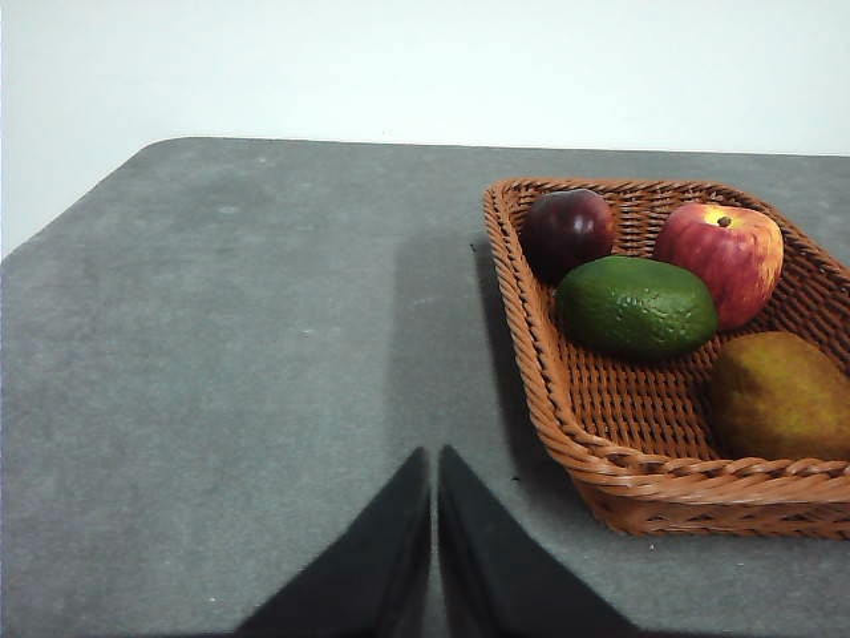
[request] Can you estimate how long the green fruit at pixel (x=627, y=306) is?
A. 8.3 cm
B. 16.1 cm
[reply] A
